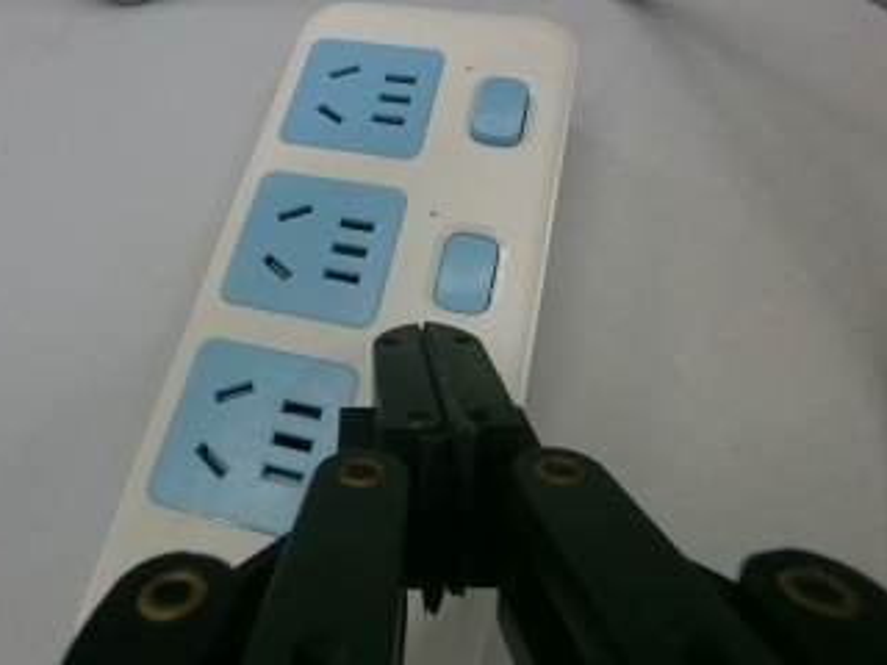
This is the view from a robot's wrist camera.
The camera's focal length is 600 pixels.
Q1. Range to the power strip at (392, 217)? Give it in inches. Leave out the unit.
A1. 5.2

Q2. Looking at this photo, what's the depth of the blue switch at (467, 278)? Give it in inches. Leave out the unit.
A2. 4.9

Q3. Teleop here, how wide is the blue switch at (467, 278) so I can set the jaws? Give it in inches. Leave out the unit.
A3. 0.4

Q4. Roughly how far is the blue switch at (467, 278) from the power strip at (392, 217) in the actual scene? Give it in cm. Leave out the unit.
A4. 2.2

